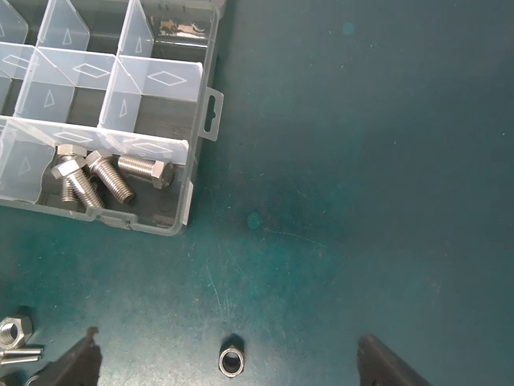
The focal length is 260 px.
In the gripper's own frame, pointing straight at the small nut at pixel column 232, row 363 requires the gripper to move down.
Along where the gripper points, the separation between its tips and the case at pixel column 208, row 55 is 198 mm.
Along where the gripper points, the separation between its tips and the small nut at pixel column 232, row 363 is 81 mm.
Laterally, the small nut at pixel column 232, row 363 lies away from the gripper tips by 7 mm right.
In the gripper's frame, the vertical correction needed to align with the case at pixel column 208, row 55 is 90 mm up.
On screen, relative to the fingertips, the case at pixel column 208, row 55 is higher.
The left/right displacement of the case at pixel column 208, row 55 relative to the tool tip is 13 mm left.
